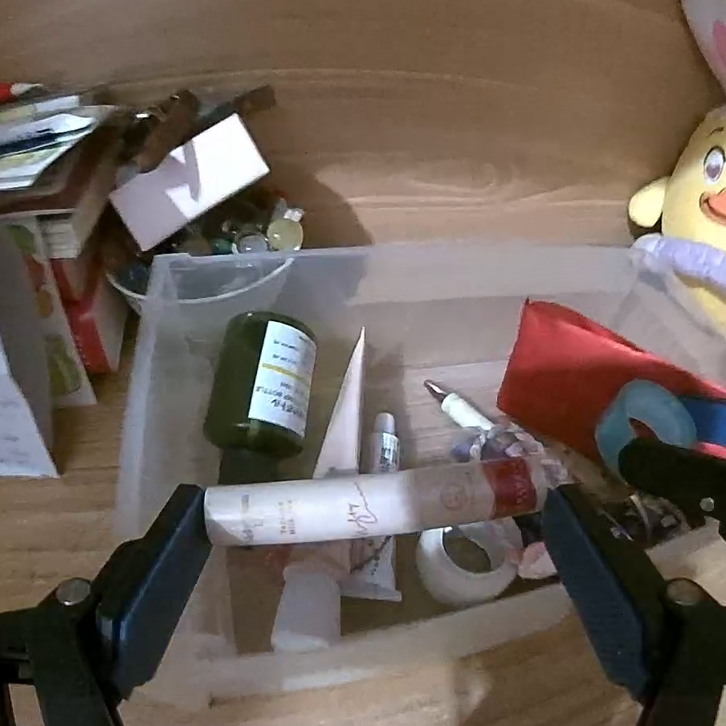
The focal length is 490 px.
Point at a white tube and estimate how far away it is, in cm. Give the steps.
Pixel: (373, 509)
Edges: (375, 473), (381, 537)
Apparent span = sqrt((381 - 375)**2 + (537 - 473)**2) = 64 px
Physical span ~ 1.5 cm
Distance = focal length * physical span / apparent span = 490 * 1.5 / 64 = 11.5 cm
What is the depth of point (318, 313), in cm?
22.8
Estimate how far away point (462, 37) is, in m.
0.25
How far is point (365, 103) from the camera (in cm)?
27.3
